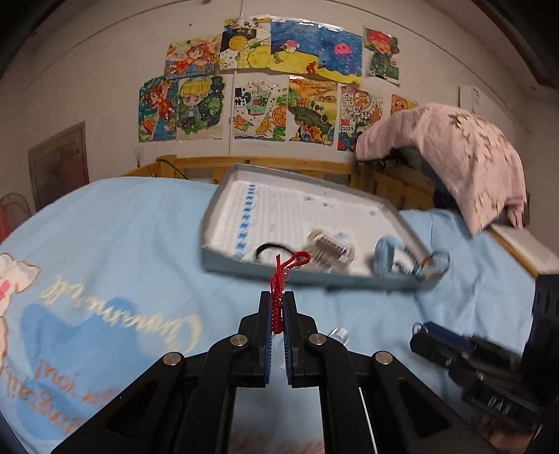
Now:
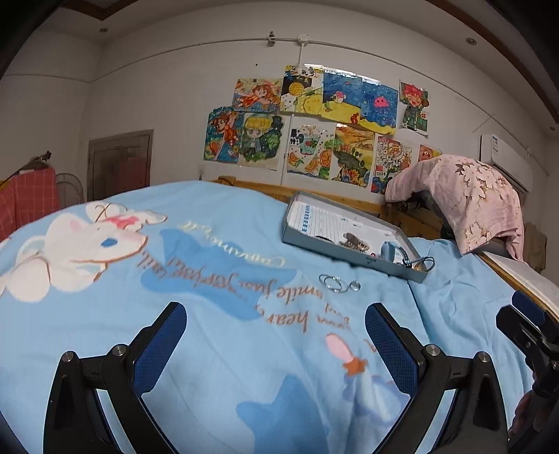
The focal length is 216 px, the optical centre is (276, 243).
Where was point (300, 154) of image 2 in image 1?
[248, 115]
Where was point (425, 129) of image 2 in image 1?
[396, 78]
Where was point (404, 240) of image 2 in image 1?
[397, 219]
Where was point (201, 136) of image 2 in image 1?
[134, 116]
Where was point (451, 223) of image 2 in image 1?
[451, 189]
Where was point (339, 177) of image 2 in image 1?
[298, 136]
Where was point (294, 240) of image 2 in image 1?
[222, 267]
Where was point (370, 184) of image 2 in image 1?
[336, 141]
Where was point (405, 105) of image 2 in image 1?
[372, 52]
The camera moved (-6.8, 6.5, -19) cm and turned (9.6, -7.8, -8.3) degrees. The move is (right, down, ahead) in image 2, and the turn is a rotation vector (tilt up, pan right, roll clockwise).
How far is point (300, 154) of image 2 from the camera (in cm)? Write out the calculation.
In image 1: (248, 115)
Lens distortion: too large to triangulate
Estimated depth ≈ 122.5 cm
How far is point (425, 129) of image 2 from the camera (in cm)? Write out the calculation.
In image 1: (396, 78)
Lens distortion: too large to triangulate
Estimated depth ≈ 103.4 cm
